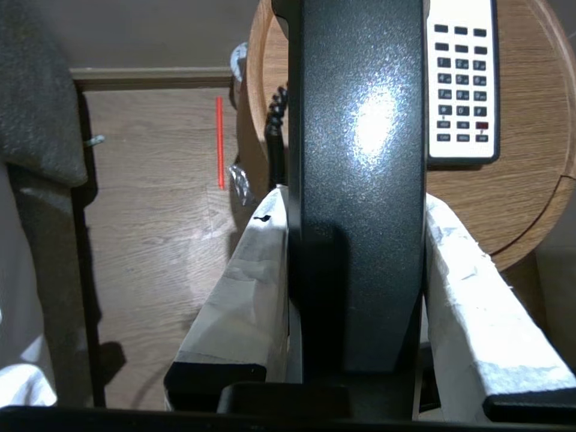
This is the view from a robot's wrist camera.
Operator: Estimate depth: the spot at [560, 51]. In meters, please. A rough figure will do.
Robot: 0.47 meters
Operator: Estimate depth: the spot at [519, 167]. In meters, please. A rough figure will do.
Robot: 0.44 meters
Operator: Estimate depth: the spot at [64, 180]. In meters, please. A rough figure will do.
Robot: 0.70 meters
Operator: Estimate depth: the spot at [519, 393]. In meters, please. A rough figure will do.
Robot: 0.05 meters
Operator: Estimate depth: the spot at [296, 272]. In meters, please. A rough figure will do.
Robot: 0.09 meters
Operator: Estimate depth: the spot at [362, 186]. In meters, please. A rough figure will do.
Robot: 0.09 meters
